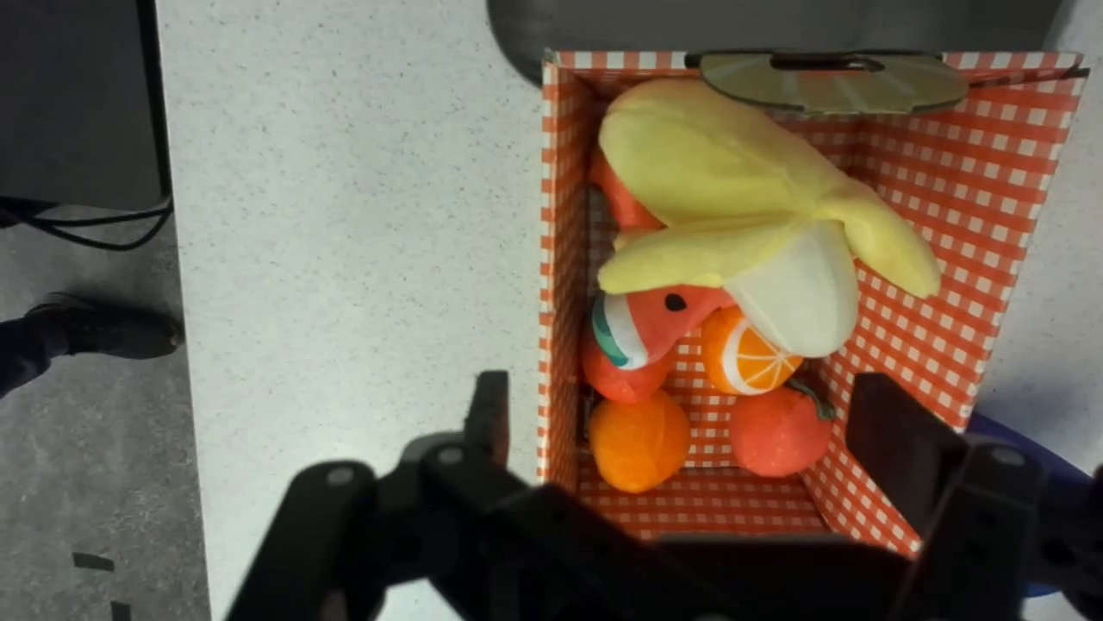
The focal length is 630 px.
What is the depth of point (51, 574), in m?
1.44
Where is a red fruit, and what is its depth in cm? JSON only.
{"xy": [779, 423], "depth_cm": 32.1}
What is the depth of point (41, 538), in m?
1.40
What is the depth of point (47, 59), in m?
0.36
